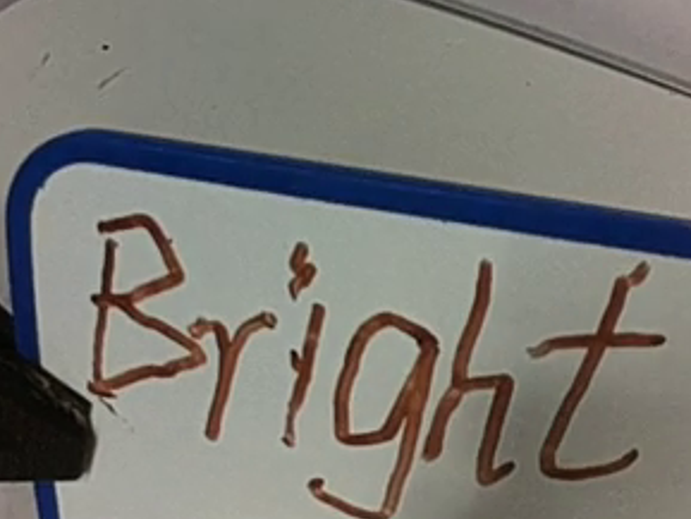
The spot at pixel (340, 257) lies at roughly 143 mm from the camera.
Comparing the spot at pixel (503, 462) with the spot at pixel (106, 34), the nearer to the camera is the spot at pixel (503, 462).
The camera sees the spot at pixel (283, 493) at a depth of 165 mm.
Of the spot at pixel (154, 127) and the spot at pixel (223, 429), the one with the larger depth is the spot at pixel (154, 127).
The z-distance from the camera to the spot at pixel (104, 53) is 542 mm.
